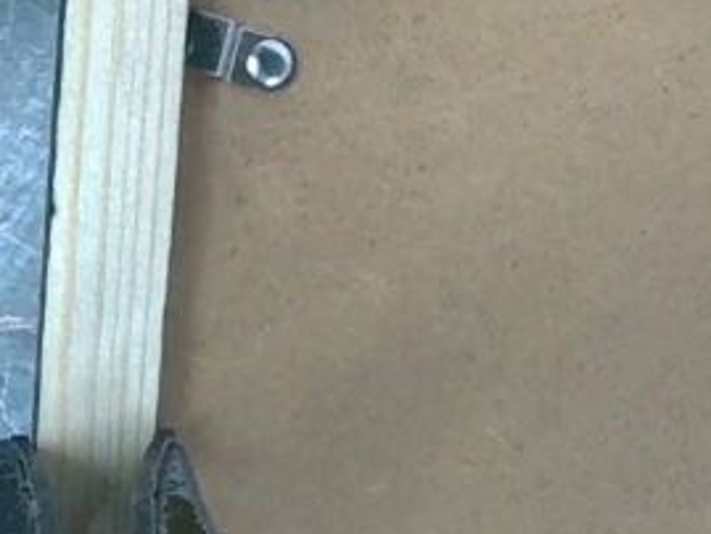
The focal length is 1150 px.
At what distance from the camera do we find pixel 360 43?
19.4 centimetres

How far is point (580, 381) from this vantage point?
0.667 feet

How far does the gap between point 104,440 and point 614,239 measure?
0.101 m

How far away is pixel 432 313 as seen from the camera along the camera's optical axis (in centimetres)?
19.8

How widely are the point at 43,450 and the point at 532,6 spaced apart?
0.113 meters

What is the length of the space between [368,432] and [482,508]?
0.078 ft

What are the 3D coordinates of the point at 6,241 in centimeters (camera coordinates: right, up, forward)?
(-7.2, 0.5, 22.9)

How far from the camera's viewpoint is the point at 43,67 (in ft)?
0.752

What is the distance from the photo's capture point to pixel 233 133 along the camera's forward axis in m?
0.191

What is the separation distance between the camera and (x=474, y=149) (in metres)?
0.198

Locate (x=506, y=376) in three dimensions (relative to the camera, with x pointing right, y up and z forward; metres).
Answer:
(0.024, -0.019, 0.201)

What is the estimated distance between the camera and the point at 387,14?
19.5cm

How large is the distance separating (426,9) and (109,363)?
88mm

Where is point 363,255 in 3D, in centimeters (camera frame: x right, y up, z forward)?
(0.1, 0.2, 19.6)

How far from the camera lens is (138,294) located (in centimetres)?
14.2

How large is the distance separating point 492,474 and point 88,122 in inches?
3.87

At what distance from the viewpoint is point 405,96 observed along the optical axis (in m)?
0.196

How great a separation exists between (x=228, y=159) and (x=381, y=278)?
32 millimetres
